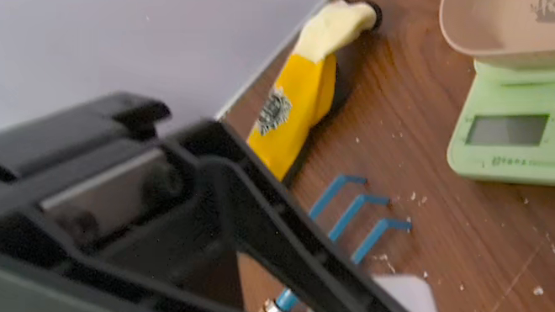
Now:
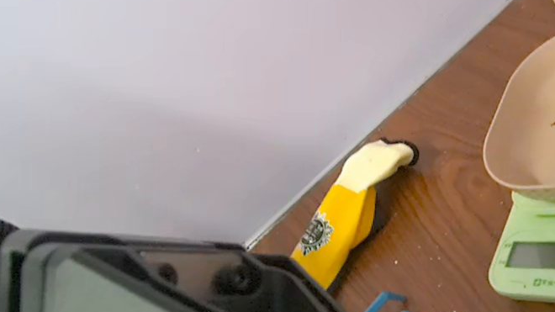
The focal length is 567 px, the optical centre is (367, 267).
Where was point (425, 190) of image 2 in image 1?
[390, 57]
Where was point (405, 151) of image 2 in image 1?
[367, 13]
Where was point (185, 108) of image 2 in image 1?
out of view
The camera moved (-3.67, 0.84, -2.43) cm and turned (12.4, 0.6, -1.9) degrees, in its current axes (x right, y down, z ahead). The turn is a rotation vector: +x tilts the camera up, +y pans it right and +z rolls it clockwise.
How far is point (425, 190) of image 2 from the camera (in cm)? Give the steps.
In image 1: (390, 57)
Lens distortion: small, but non-square pixels can throw off triangulation
Estimated depth: about 53.4 cm
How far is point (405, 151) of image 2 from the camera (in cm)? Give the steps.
In image 1: (367, 13)
Lens distortion: small, but non-square pixels can throw off triangulation
Estimated depth: about 54.0 cm
